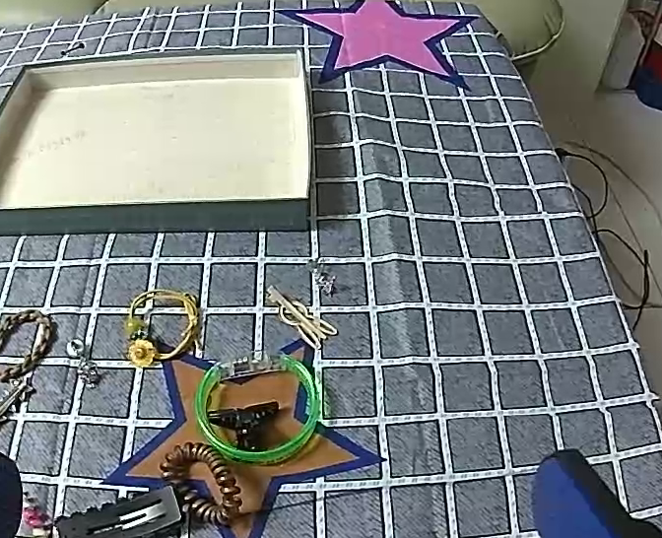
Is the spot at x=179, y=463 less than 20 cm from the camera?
Nope.
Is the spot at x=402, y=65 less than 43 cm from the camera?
Nope.
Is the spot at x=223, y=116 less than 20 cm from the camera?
Nope.
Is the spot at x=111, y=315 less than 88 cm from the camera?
Yep.
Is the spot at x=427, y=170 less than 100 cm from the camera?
Yep.
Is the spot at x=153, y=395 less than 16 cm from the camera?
Nope.
